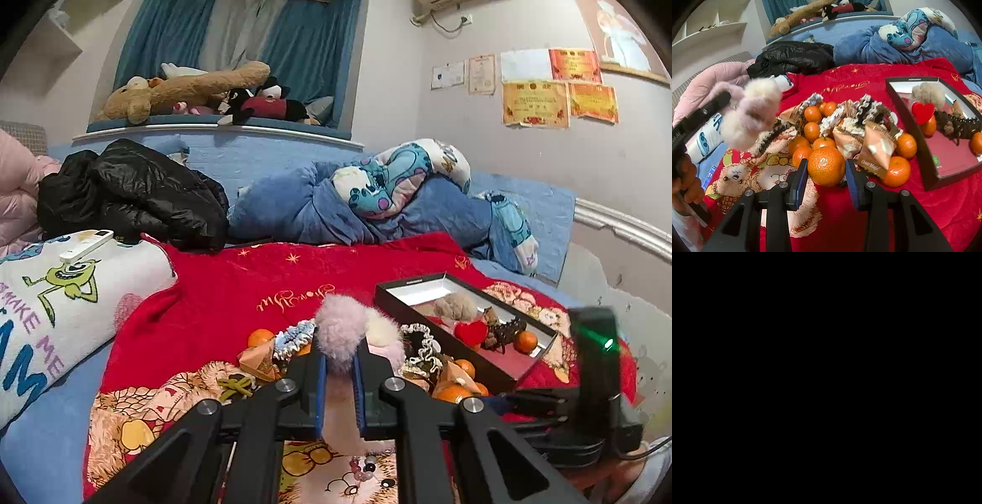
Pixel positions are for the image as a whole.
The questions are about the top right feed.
The breadth of the tangerine at (826, 166) is about 3.6 centimetres.
